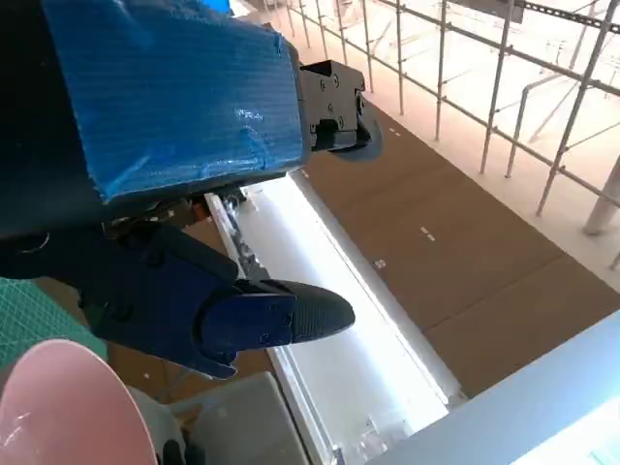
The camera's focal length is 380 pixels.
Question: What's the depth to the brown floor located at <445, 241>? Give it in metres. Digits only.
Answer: 2.4

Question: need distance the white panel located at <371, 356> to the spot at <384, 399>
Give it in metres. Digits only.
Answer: 0.2

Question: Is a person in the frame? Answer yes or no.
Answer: No

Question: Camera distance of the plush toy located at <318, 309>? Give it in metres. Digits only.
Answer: Not in the image

